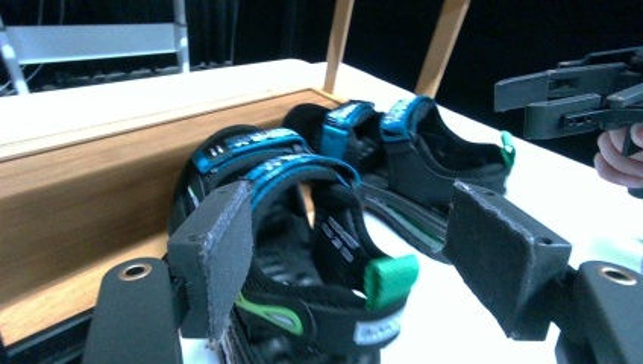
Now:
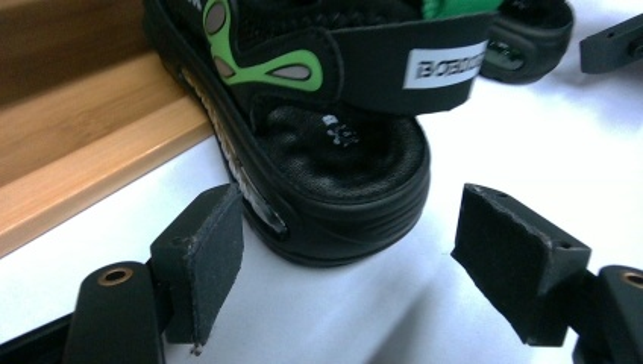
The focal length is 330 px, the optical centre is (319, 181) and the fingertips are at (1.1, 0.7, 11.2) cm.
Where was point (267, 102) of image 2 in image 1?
[263, 328]
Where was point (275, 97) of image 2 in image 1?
[269, 328]
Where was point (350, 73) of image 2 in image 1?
[320, 331]
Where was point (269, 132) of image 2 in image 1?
[260, 341]
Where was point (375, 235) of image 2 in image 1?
out of view
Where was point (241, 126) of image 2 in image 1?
[240, 335]
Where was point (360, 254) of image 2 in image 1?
out of view
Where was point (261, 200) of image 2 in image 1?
out of view
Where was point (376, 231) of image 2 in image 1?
out of view
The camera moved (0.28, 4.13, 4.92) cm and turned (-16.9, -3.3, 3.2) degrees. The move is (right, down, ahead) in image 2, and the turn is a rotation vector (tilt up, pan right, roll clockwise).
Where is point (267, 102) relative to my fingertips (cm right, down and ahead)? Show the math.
In image 1: (263, 328)
Lens distortion: small
Without the rotation = (263, 328) rotated by (16.9, 3.3, -3.2) degrees = (291, 224)
Shift in y = 224 − 102 = 122 px
Pixels from centre = 224 − 181 = 43 px
Depth = (focal length × move down − pixels from centre × move ahead) / shift = (330 × 4.13 − 43 × 4.92) / 122 = (1362.9 − 211.56) / 122 = 1151.34 / 122 = 9.4 cm
Right of the camera = (x − centre x) × depth / focal length = (267 − 319) × 9.4 / 330 = -1.5 cm
Down from the camera = (y − centre y) × depth / focal length = (102 − 181) × 9.4 / 330 = -2.3 cm
From the fingertips = (right, down, depth) − fingertips = (-1.5, -2.3, 9.4) − (1.1, 0.7, 11.2) = (-2.6, -3.0, -1.8) cm
Between the fingers? no
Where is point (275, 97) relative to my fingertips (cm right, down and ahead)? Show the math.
In image 1: (269, 328)
Lens distortion: small
Without the rotation = (269, 328) rotated by (16.9, 3.3, -3.2) degrees = (297, 223)
Shift in y = 223 − 97 = 126 px
Pixels from centre = 223 − 181 = 42 px
Depth = (focal length × move down − pixels from centre × move ahead) / shift = (330 × 4.13 − 42 × 4.92) / 126 = (1362.9 − 206.64) / 126 = 1156.26 / 126 = 9.2 cm
Right of the camera = (x − centre x) × depth / focal length = (275 − 319) × 9.2 / 330 = -1.2 cm
Down from the camera = (y − centre y) × depth / focal length = (97 − 181) × 9.2 / 330 = -2.3 cm
From the fingertips = (right, down, depth) − fingertips = (-1.2, -2.3, 9.2) − (1.1, 0.7, 11.2) = (-2.3, -3.0, -2.0) cm
Between the fingers? no
